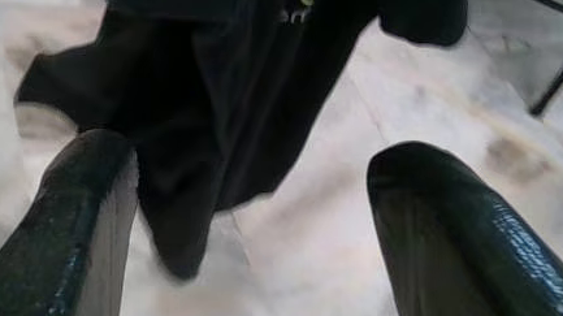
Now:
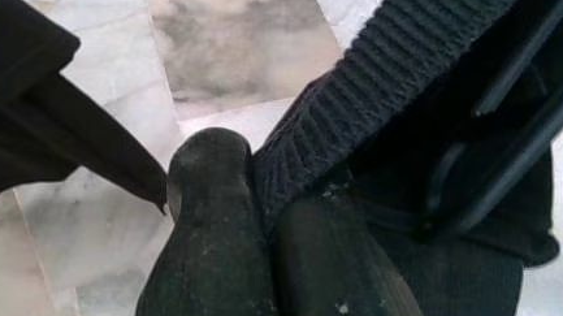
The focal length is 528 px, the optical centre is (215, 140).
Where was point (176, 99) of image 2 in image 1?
[22, 134]
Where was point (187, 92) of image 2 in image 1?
[34, 128]
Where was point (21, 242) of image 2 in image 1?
out of view
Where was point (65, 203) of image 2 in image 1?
out of view
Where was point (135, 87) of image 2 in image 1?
out of view
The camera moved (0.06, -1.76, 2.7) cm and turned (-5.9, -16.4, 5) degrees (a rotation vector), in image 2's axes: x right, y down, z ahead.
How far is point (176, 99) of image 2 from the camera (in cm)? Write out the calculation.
Same point in image 1: (22, 134)
Lens distortion: small
Corrected for the turn = (22, 134) rotated by (5.9, 16.4, -5) degrees = (178, 91)
Parallax in y = 91 - 99 = -8 px, too small to triangulate
Estimated depth ~ 96.4 cm
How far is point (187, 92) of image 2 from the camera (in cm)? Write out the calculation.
Same point in image 1: (34, 128)
Lens distortion: small
Corrected for the turn = (34, 128) rotated by (5.9, 16.4, -5) degrees = (188, 84)
Parallax in y = 84 - 92 = -8 px, too small to triangulate
Estimated depth ~ 96.3 cm
